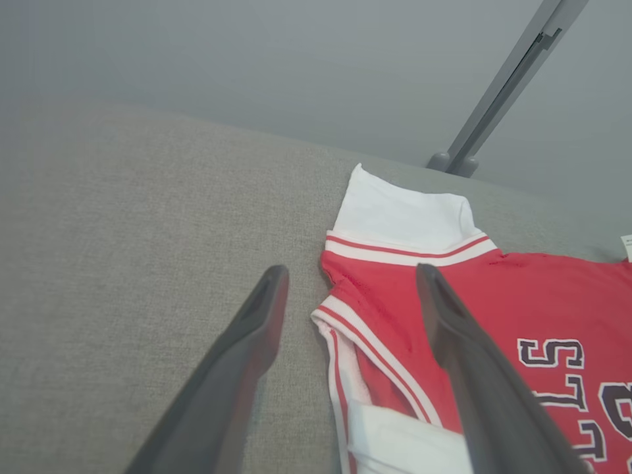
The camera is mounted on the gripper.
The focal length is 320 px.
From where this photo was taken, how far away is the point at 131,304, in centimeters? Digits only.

19.3

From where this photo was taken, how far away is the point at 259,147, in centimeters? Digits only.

32.0

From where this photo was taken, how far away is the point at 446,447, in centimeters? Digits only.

14.9

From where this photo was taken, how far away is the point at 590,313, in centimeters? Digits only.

24.7

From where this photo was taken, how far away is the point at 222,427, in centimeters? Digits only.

6.2

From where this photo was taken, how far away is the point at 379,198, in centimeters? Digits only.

29.0

